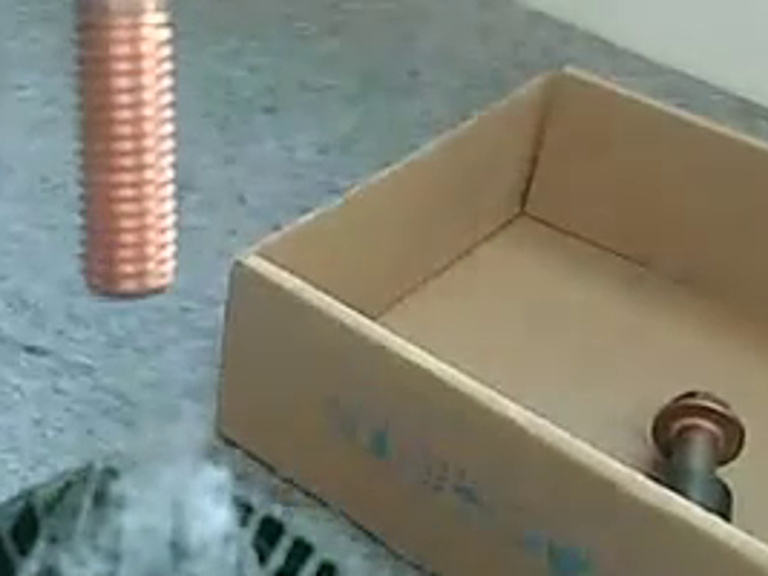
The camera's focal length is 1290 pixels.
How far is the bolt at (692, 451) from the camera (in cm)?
29.0
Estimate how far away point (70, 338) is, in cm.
33.6
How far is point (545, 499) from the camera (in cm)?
24.6
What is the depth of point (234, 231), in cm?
38.2
